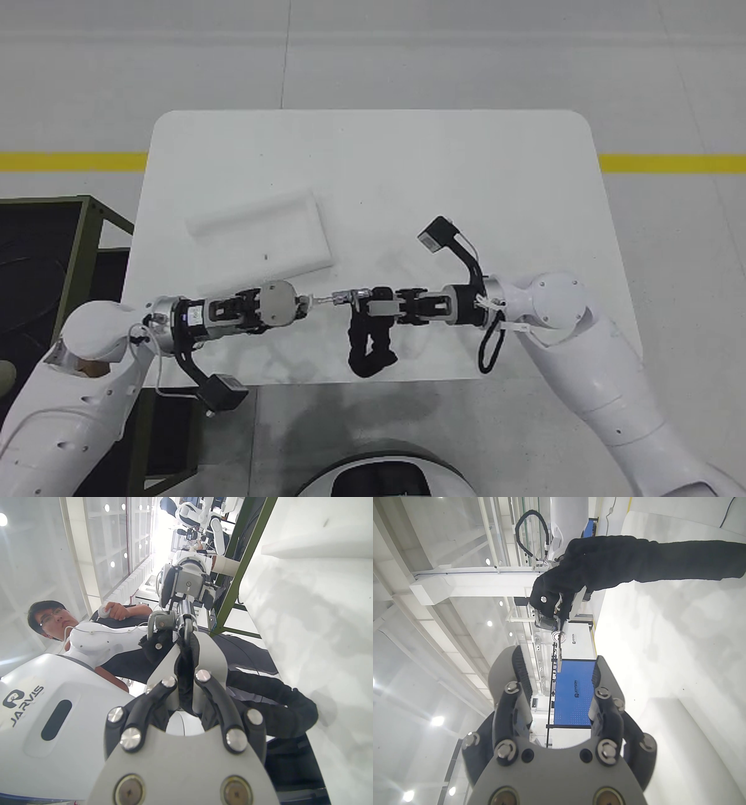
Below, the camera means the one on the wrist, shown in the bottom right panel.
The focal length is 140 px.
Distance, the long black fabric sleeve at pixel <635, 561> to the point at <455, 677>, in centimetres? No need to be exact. 620 centimetres
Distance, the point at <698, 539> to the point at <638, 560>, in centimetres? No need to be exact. 18 centimetres
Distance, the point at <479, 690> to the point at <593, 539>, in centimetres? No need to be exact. 707 centimetres
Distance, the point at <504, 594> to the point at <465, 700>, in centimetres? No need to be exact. 436 centimetres
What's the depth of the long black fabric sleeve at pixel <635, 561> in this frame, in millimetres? 125 millimetres
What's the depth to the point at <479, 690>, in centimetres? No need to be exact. 607 centimetres
